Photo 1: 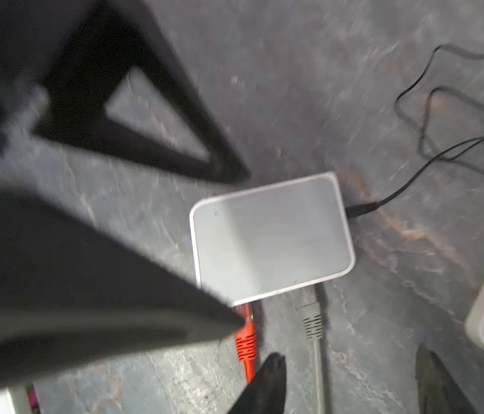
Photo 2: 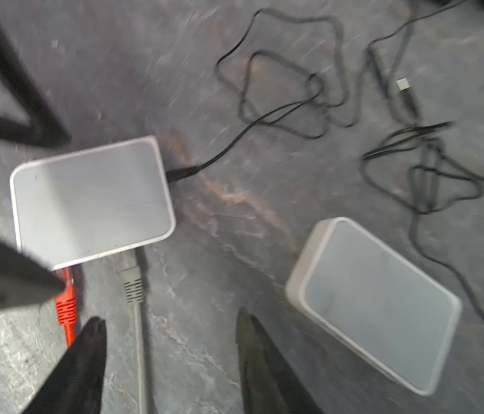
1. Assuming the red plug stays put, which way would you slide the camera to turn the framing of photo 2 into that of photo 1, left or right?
left
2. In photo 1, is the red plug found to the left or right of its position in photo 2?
right
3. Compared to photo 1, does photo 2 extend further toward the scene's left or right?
right
